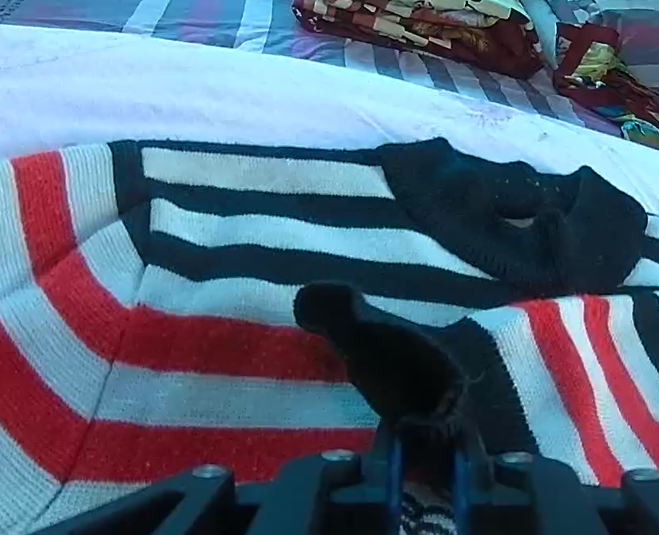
Question: Out of the surface at (x=137, y=192) and the surface at (x=149, y=444), which is closer in?
Answer: Should be the surface at (x=149, y=444).

Question: How far is the surface at (x=30, y=284) from the surface at (x=137, y=192) (centimeters)?
Answer: Roughly 6.1cm.

Question: Out of the surface at (x=414, y=108) and the surface at (x=7, y=221), which one is the farther away?
Answer: The surface at (x=414, y=108).

Question: depth of the surface at (x=18, y=358)
Give it in centimeters.
Answer: Somewhere near 16.2cm.

